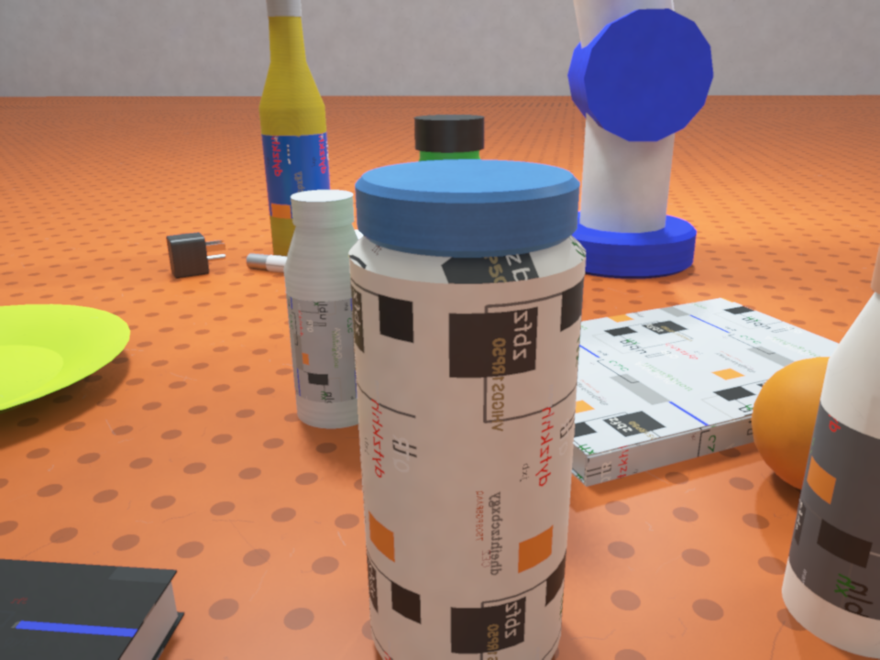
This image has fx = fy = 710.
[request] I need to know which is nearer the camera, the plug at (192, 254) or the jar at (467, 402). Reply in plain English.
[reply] the jar
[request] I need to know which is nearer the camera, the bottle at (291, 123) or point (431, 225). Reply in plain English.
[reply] point (431, 225)
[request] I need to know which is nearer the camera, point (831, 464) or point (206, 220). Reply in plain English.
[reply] point (831, 464)
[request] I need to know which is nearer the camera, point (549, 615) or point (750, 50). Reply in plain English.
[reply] point (549, 615)
